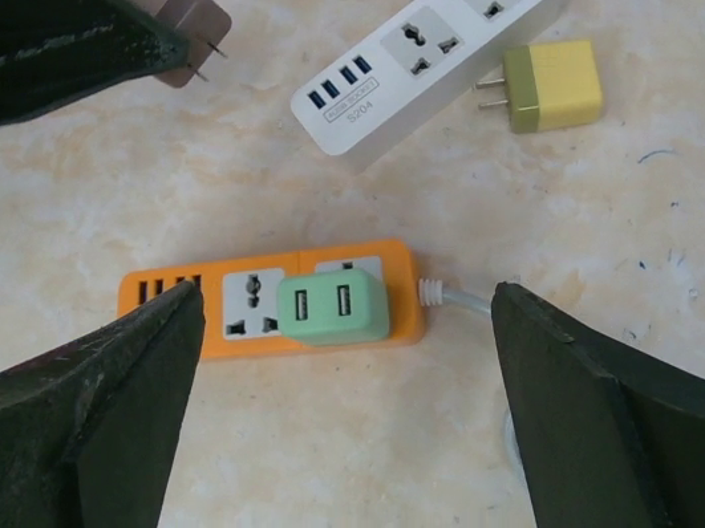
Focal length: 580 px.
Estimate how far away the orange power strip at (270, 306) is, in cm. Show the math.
Physical span ≈ 4.9 cm
Opposite edges: (264, 256), (276, 355)
Span in the image = √((276 − 264)² + (355 − 256)²) = 100 px
Distance = focal length × physical span ÷ span in the image = 580 × 4.9 ÷ 100 = 28.4 cm
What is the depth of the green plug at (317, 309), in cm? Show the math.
Physical span ≈ 4.6 cm
Opposite edges: (277, 314), (387, 302)
Span in the image = √((387 − 277)² + (314 − 302)²) = 111 px
Distance = focal length × physical span ÷ span in the image = 580 × 4.6 ÷ 111 = 24.0 cm
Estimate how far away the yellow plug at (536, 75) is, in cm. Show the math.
Physical span ≈ 4.3 cm
Opposite edges: (532, 46), (545, 128)
Span in the image = √((545 − 532)² + (128 − 46)²) = 83 px
Distance = focal length × physical span ÷ span in the image = 580 × 4.3 ÷ 83 = 30.0 cm
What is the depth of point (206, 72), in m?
0.373
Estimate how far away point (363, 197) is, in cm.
32.3
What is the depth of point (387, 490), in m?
0.276
